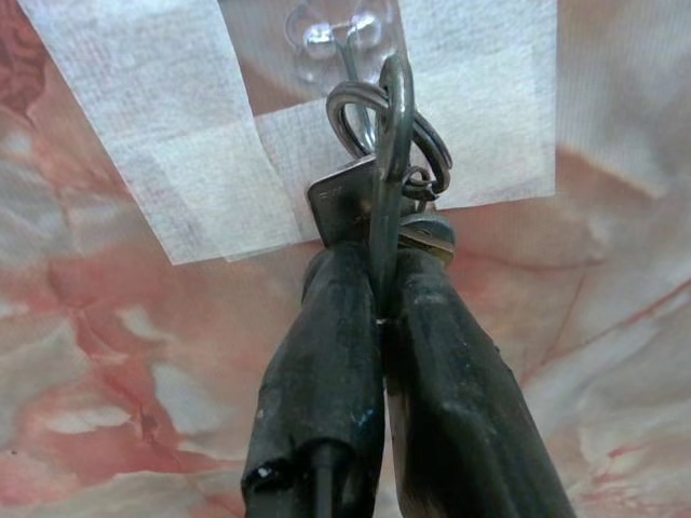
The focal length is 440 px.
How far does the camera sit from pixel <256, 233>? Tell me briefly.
Roughly 4.8 inches.
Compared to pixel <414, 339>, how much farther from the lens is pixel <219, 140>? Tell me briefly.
1.8 inches.
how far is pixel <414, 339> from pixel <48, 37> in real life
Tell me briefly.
About 4.0 inches apart.
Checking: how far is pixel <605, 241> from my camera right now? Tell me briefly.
Around 5.5 inches.
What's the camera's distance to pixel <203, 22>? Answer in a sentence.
Pixel <203, 22> sits about 3.8 inches away.
